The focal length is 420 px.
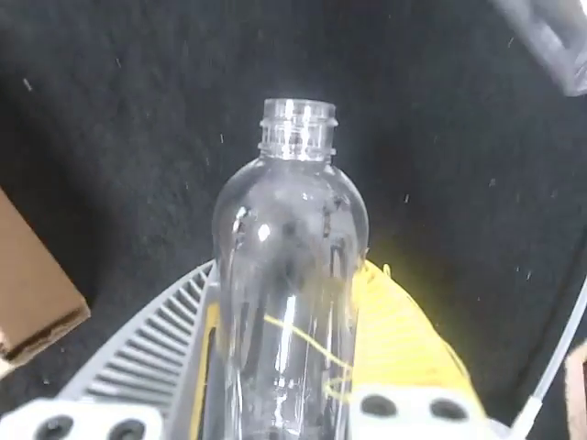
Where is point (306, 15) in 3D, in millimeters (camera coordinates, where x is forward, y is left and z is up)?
(164, -9, 78)

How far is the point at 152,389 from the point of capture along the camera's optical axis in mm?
84

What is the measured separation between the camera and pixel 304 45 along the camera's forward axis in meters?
0.16

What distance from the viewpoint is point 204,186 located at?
6.42 inches

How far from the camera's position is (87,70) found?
163 millimetres

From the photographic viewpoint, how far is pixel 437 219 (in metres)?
0.16

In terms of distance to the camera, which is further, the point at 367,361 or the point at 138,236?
the point at 138,236

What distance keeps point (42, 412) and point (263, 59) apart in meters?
0.14

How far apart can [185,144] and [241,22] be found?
0.05m

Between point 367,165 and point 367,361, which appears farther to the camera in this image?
point 367,165

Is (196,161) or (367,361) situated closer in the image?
(367,361)

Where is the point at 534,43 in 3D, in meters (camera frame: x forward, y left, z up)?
(0.163, -0.098, 0.067)

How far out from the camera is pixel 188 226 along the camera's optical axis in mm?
163

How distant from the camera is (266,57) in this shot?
16.4 cm

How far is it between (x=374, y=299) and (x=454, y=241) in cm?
7.2

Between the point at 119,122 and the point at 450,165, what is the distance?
0.13 m

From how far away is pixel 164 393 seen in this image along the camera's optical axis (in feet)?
0.27

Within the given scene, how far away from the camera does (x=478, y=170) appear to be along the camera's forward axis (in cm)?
16.4

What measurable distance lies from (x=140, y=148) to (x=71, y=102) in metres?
0.03

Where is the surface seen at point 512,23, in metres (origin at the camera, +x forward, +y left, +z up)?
(0.163, -0.089, 0.075)

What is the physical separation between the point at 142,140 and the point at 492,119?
137 millimetres
